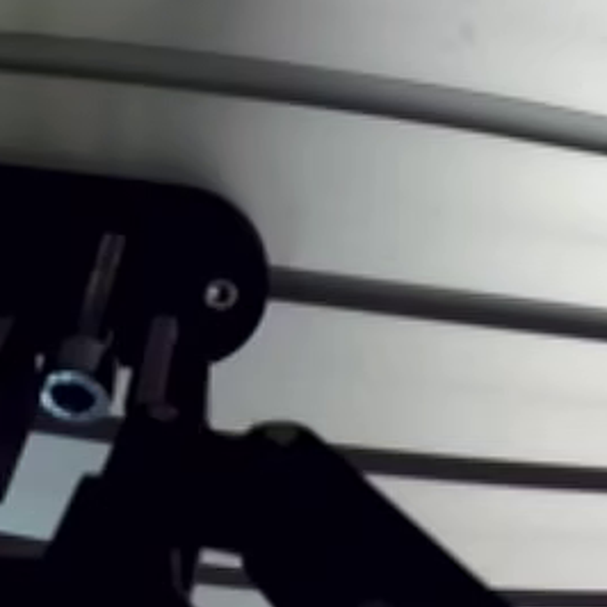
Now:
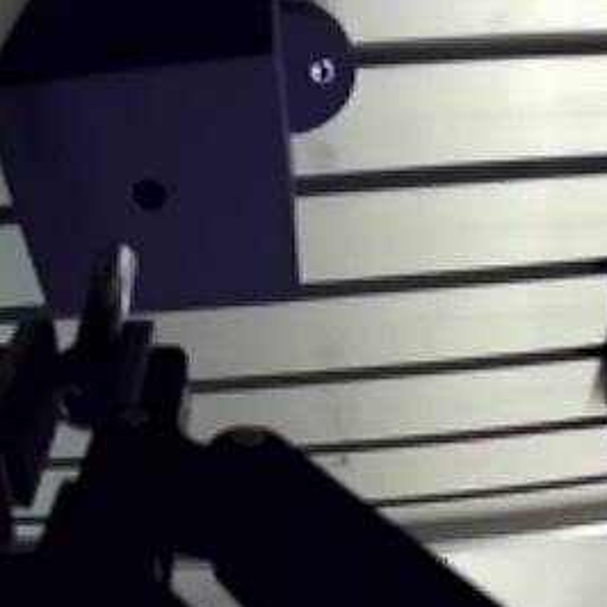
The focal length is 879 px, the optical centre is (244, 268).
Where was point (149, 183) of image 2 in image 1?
out of view
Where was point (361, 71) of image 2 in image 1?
out of view
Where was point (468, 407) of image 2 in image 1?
out of view
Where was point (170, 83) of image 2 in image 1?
out of view
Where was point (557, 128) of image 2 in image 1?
out of view
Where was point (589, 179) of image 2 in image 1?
out of view
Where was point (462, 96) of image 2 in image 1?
out of view
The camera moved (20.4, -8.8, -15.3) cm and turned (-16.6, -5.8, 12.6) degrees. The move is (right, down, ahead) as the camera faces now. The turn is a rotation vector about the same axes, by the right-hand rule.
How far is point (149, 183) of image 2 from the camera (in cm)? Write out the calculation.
Same point in image 1: out of view, so can't triangulate
Depth by eye ≈ 23.0 cm
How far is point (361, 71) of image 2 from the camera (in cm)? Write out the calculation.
Same point in image 1: out of view, so can't triangulate
Depth by eye ≈ 28.2 cm
